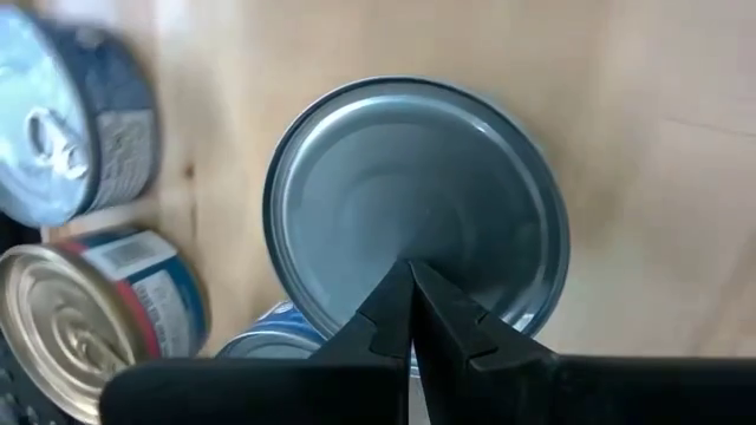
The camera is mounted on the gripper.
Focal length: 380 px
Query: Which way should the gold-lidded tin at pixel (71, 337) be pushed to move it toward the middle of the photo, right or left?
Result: Right.
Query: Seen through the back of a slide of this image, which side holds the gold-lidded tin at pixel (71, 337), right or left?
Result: Right.
